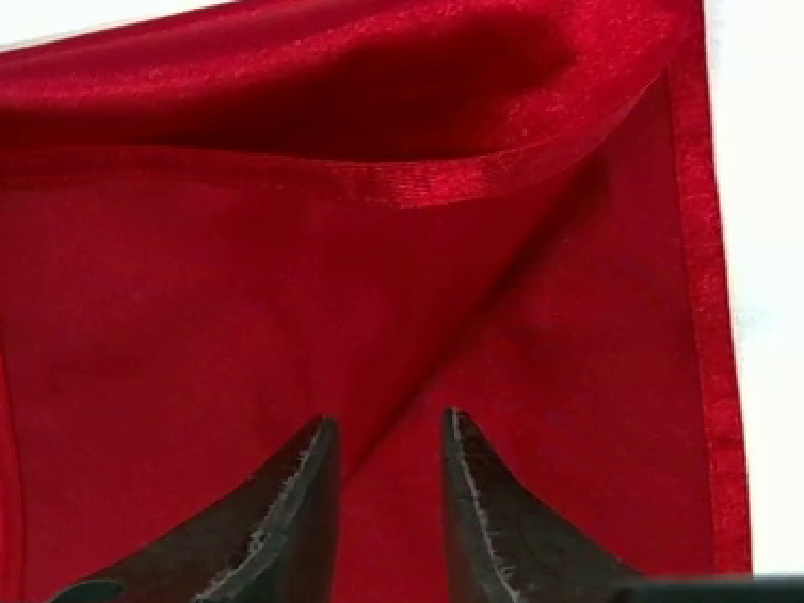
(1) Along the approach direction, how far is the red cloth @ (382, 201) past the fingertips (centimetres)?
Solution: 5.3 centimeters
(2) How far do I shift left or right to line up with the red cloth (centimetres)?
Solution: Left 0.2 centimeters
